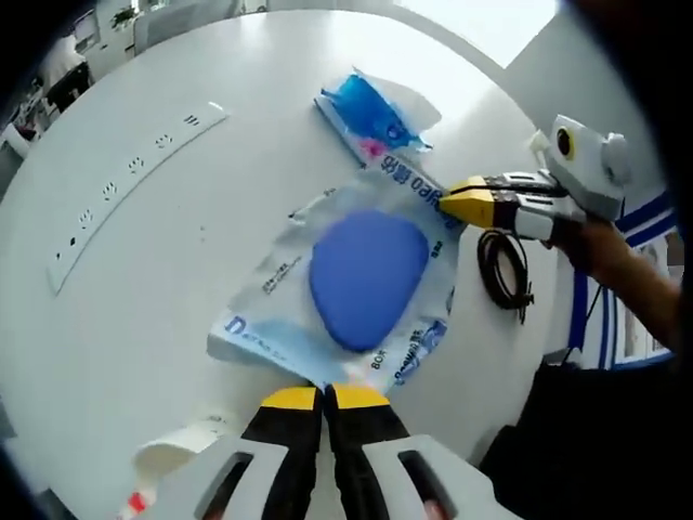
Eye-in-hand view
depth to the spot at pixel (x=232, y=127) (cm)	20
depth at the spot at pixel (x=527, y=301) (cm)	22
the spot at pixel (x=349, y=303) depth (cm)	15
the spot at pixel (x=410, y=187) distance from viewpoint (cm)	18
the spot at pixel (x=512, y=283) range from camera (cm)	23
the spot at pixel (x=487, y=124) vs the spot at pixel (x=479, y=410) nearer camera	spot at pixel (x=479, y=410)
